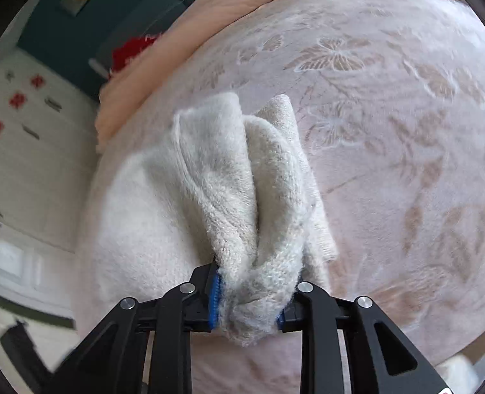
**Along the viewing direction, how far away is the point at (168, 64) (centimeters)?**
I'd estimate 77.1 centimeters.

**Say the depth of the point at (372, 58). [centimeters]**
16.4 centimeters.

**Need the closer of the point at (392, 269) and the point at (366, 222) to the camera.**
Looks like the point at (392, 269).

**What's the z-distance of the point at (357, 123) from the camera (centimeters)?**
14.8 centimeters.

